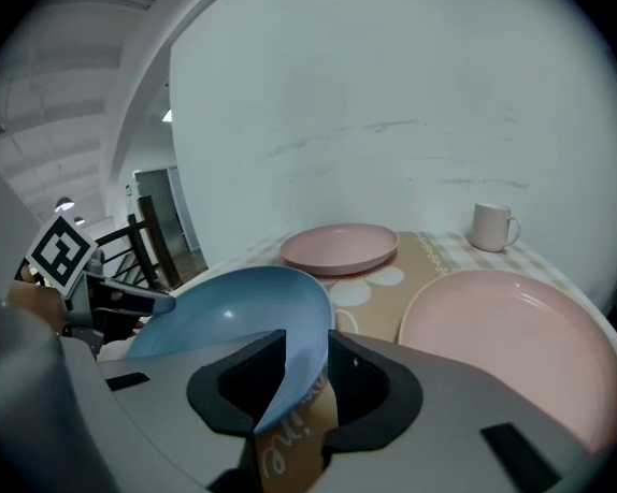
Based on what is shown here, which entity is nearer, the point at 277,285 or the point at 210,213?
the point at 277,285

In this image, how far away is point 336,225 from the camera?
0.449m

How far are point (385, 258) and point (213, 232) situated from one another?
31.97 inches

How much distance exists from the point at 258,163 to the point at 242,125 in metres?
0.168

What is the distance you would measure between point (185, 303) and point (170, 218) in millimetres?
4711

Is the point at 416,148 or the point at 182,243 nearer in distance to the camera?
the point at 416,148

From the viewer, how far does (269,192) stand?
553mm

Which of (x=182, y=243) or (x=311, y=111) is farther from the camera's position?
(x=182, y=243)

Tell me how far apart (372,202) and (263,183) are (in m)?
0.370

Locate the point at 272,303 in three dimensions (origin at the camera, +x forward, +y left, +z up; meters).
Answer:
(0.187, 0.044, -0.069)

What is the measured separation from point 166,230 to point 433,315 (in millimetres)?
4921

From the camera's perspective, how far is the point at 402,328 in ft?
0.381

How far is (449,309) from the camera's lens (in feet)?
0.446

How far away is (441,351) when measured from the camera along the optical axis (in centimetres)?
10.5

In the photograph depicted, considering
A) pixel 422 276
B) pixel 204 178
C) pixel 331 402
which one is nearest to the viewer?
pixel 331 402

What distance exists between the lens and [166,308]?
164mm

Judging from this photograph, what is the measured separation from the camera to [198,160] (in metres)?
0.639

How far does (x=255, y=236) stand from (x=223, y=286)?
0.465 meters

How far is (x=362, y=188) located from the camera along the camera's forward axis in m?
0.428

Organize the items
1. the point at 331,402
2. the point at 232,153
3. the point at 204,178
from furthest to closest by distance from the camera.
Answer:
1. the point at 204,178
2. the point at 232,153
3. the point at 331,402

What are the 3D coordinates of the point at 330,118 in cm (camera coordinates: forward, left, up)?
(38.7, -6.3, 35.7)

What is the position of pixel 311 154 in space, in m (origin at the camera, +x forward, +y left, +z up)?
(0.448, -0.009, 0.275)

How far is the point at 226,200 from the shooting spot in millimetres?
651
